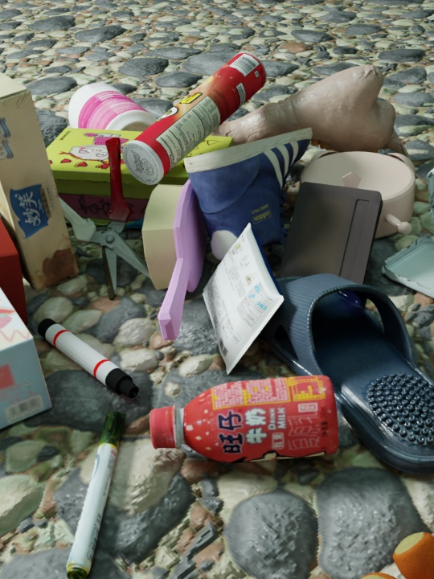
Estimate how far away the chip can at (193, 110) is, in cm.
83.9
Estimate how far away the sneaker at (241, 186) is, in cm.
81.2
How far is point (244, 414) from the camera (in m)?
0.525
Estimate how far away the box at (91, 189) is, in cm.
88.6
